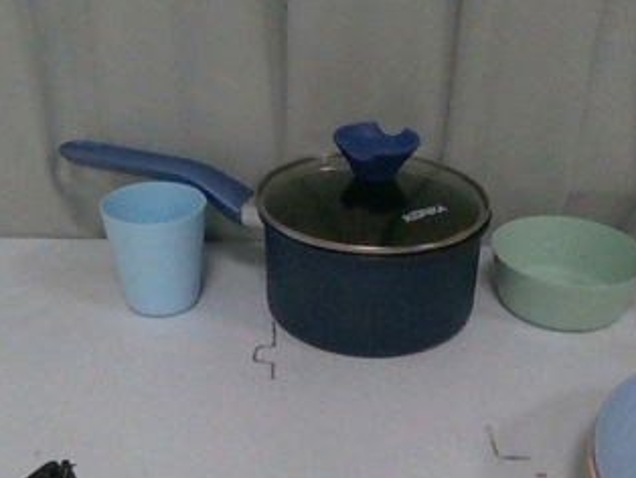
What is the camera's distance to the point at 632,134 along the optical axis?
662 mm

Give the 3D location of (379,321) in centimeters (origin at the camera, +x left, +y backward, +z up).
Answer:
(-4.2, -54.8, -5.6)

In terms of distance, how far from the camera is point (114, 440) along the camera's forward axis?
488 mm

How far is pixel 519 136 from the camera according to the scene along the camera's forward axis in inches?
25.49

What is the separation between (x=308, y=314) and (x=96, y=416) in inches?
6.22

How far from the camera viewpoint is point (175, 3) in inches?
23.27

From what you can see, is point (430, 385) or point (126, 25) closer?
point (430, 385)

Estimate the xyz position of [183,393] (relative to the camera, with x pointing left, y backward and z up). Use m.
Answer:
(0.089, -0.530, -0.103)

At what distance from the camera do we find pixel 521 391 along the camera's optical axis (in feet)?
1.76

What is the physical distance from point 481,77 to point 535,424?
0.866ft

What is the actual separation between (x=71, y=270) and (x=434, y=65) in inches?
13.29

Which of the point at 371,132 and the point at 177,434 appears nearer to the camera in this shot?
the point at 177,434

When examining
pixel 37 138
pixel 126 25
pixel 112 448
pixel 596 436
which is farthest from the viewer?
pixel 37 138

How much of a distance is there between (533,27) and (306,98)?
174mm

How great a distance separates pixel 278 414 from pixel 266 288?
0.13m

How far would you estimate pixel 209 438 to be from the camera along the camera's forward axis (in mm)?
490

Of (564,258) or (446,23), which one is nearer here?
(446,23)

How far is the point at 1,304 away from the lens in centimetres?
62.5

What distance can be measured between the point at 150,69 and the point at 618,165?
0.39 m

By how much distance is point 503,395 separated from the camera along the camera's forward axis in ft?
1.74

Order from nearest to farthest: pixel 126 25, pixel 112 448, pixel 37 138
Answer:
1. pixel 112 448
2. pixel 126 25
3. pixel 37 138

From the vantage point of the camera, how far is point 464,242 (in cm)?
54.3

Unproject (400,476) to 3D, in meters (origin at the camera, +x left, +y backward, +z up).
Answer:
(-0.048, -0.461, -0.138)
